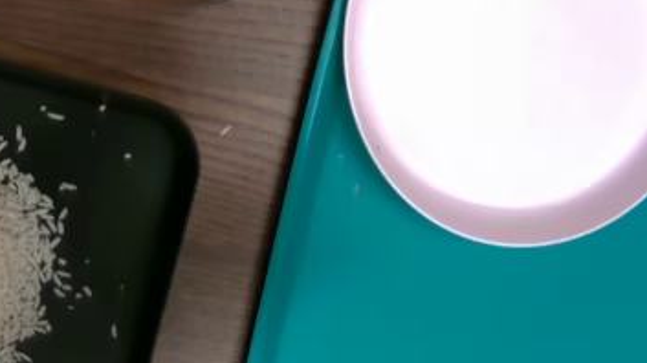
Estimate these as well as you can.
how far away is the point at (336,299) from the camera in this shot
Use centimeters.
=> Close to 30.0 centimeters.
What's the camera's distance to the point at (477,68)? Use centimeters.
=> About 29.3 centimeters from the camera.
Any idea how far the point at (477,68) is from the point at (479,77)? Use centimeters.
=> About 0.4 centimeters, straight-line.
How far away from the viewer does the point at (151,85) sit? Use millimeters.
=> 269 millimeters.
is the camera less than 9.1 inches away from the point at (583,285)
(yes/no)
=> no
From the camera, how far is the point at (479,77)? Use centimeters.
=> About 29.4 centimeters from the camera.
